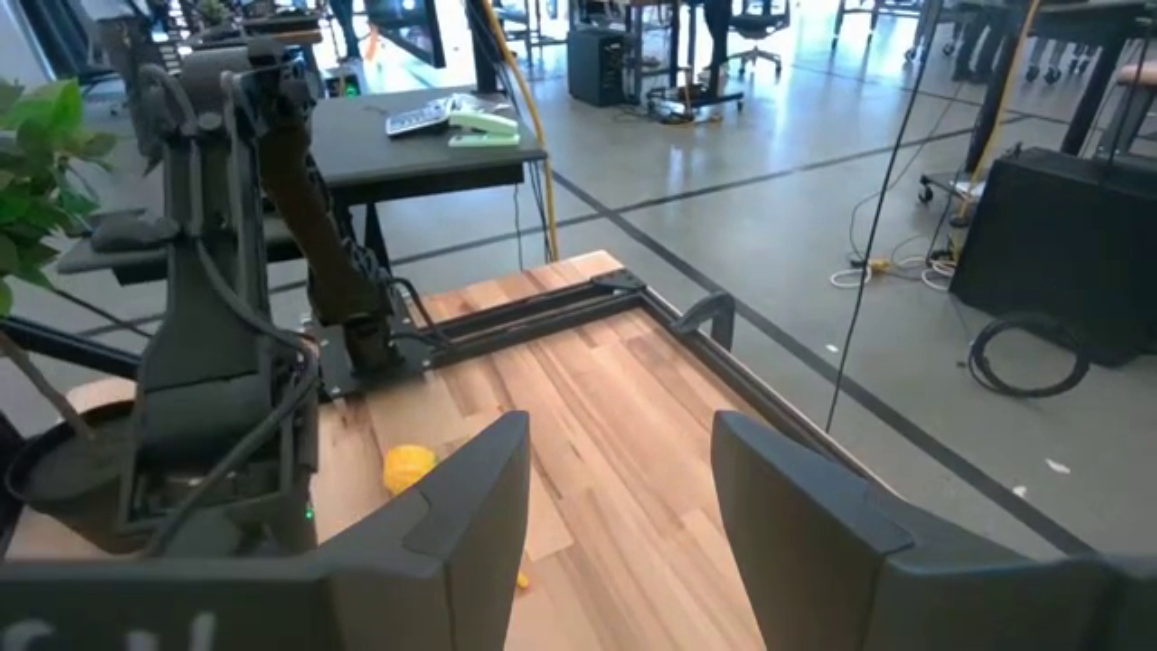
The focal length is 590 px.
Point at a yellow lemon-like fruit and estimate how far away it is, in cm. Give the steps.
Location: (411, 460)
Edges: (384, 482), (425, 447)
Size in the image = √((425 - 384)² + (482 - 447)²) = 54 px
True size ≈ 4.9 cm
Distance = focal length · true size / size in the image = 590 · 4.9 / 54 = 53.5 cm
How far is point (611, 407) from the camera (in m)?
0.664
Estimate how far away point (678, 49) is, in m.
4.956
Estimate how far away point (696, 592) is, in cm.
47.6
